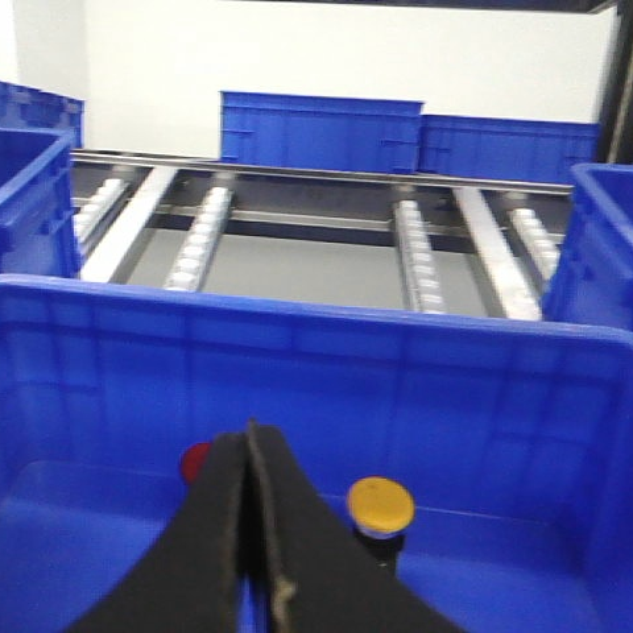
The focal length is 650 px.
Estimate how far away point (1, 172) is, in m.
0.746
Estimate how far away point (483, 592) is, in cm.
42.1
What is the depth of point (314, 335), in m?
0.414
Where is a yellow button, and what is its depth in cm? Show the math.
Position in the image: (380, 507)
Endpoints: (346, 498), (412, 511)
Apparent size = √((412 − 346)² + (511 − 498)²) = 67 px
Real size ≈ 3.8 cm
Depth = focal length × real size / apparent size = 650 × 3.8 / 67 = 36.9 cm
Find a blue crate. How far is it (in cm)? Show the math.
Position in the image: (274, 131)
Endpoints: (221, 127), (419, 138)
Apparent size = √((419 − 221)² + (138 − 127)²) = 198 px
Real size ≈ 42.9 cm
Depth = focal length × real size / apparent size = 650 × 42.9 / 198 = 140.8 cm
